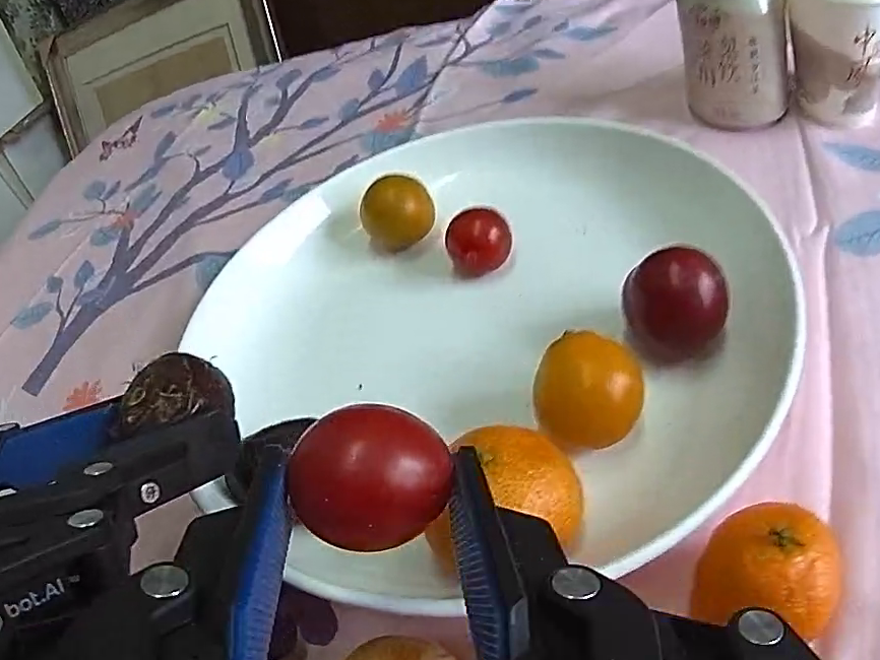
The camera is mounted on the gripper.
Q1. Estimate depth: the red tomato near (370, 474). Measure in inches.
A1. 4.3 inches

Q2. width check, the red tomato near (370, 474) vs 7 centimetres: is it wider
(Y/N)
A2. N

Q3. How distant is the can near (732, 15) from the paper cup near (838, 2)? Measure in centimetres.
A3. 6.2 centimetres

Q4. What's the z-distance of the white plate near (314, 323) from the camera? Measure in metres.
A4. 0.300 metres

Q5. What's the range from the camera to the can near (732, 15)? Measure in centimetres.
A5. 26.3 centimetres

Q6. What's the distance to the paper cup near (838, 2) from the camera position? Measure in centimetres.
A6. 22.2 centimetres

